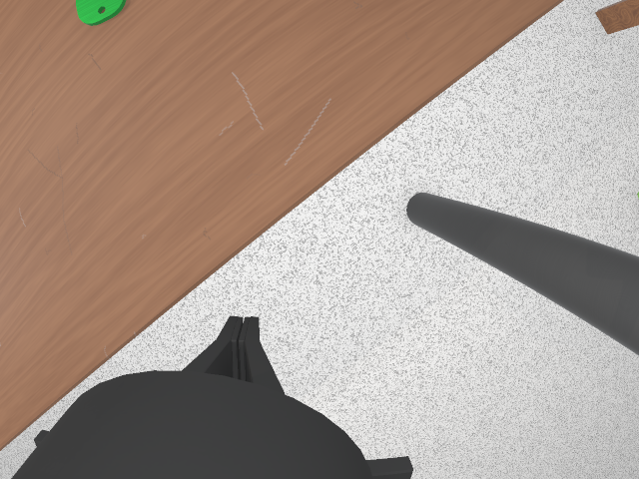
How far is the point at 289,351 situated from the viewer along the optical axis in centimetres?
100.2

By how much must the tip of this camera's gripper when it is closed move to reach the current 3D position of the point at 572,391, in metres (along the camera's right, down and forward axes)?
(1.071, 0.557, 1.000)

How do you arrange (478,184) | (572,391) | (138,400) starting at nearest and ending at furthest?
1. (138,400)
2. (478,184)
3. (572,391)

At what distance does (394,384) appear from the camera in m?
1.058

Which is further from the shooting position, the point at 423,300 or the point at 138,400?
the point at 423,300

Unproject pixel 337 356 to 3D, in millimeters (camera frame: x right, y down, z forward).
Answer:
(56, 334, 1019)

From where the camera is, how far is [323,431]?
6.2 cm

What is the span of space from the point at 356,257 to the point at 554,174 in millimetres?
673

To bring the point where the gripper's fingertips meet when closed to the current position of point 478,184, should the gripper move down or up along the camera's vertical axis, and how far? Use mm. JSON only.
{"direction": "up", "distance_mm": 197}

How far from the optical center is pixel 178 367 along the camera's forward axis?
3.237 feet

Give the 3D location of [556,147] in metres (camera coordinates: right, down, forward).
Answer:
(0.731, -0.277, 0.949)

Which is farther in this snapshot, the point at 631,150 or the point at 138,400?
the point at 631,150

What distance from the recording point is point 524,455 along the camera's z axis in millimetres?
1217

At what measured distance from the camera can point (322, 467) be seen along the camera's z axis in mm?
52

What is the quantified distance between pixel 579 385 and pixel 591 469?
78.5cm

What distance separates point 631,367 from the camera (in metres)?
1.195

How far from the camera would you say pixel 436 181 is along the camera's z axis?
937 mm

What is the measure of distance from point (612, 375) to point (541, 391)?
17.64 inches

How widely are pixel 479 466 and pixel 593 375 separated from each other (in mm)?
595

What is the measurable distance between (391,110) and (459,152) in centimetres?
86.7

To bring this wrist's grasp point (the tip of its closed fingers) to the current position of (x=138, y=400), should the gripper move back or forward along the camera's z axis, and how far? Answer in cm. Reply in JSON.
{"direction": "back", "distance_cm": 11.2}

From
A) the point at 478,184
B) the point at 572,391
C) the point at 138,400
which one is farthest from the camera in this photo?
the point at 572,391

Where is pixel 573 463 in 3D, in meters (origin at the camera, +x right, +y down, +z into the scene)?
(1.289, 1.089, 1.292)

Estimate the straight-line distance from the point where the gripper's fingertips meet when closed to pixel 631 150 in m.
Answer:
1.471

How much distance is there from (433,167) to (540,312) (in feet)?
2.045

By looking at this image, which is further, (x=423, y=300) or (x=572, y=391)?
(x=572, y=391)

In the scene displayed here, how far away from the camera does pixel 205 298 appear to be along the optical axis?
0.949 meters
